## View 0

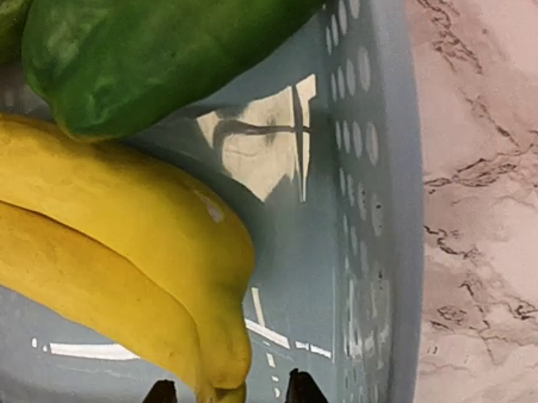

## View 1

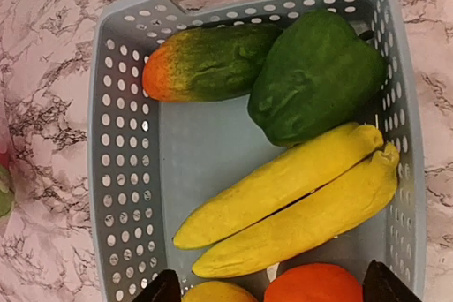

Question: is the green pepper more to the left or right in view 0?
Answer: left

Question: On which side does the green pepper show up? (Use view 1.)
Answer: right

